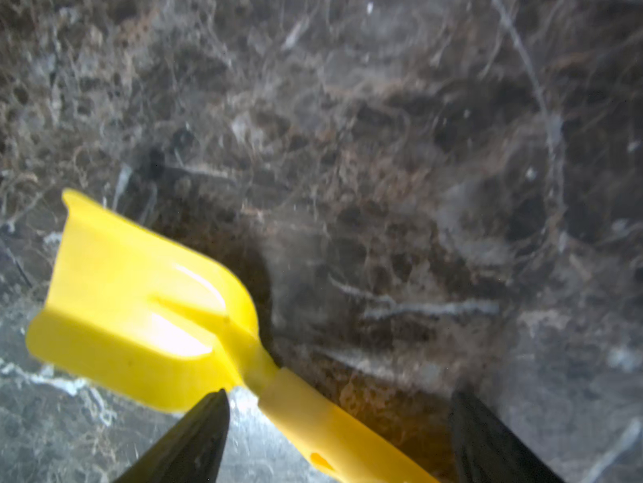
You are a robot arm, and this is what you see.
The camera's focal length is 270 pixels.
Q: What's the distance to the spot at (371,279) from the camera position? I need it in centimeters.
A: 10.3 centimeters
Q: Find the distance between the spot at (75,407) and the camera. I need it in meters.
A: 0.152 meters
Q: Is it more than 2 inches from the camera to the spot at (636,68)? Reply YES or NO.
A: YES
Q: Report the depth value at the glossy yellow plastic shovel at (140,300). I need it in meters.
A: 0.118 meters
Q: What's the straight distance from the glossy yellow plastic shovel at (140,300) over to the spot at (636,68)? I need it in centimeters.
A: 18.9 centimeters
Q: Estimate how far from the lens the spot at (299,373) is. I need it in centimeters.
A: 11.4 centimeters
